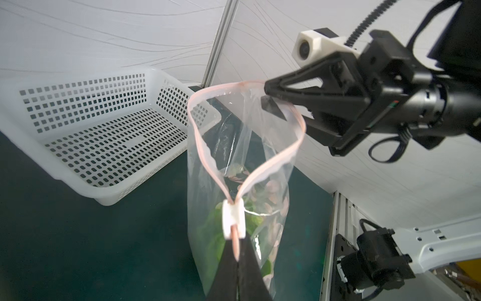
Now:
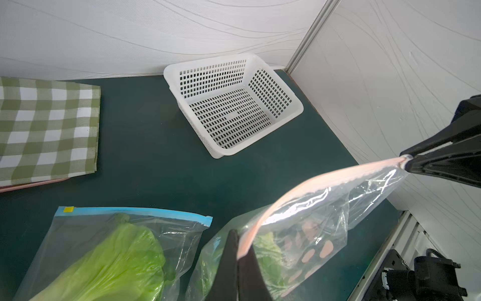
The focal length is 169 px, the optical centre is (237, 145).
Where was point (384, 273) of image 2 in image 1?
[338, 265]
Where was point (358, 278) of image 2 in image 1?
[319, 283]
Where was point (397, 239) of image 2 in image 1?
[338, 222]
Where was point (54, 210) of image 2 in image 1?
out of view
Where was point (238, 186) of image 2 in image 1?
[153, 234]
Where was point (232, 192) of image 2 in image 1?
[142, 247]
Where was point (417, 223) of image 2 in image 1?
[346, 199]
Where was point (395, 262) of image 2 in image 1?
[343, 247]
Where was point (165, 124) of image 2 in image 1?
[1, 177]
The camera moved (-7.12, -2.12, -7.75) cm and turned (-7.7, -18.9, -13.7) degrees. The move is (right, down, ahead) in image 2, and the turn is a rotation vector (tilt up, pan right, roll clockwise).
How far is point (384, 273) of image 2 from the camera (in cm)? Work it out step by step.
In image 1: (338, 265)
Lens distortion: small, but non-square pixels can throw off triangulation
Depth by eye ≈ 43.7 cm
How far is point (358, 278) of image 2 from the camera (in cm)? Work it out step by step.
In image 1: (319, 283)
Lens distortion: small, but non-square pixels can throw off triangulation
Depth by eye ≈ 42.3 cm
